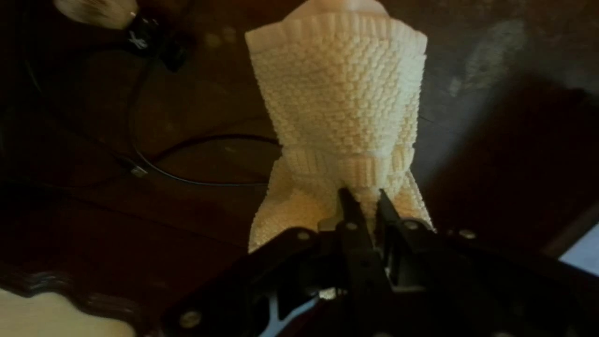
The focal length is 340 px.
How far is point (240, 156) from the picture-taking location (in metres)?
0.392

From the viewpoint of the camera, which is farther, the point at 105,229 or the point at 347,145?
the point at 105,229

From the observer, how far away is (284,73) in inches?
6.05

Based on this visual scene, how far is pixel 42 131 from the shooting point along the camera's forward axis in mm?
357

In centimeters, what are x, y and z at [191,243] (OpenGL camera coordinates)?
(-14.1, -9.3, -43.7)

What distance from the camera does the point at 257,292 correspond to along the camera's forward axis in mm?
95

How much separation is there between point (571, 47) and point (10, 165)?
59.8 centimetres

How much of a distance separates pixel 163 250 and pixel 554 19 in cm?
48.6

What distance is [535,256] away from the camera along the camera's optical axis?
0.108m

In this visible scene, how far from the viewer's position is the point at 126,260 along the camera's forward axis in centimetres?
37.7

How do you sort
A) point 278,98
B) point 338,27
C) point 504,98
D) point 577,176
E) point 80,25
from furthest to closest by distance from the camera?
point 504,98 > point 577,176 > point 80,25 > point 278,98 > point 338,27

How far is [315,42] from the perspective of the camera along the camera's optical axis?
0.142 m

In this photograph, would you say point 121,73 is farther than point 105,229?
No

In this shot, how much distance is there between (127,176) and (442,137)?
36.5cm

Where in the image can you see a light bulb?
(100, 12)

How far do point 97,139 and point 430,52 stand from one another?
35.9 cm

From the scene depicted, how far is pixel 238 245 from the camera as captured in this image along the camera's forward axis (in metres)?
0.457

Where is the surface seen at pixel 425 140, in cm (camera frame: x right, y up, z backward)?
(14.4, 3.5, -40.0)
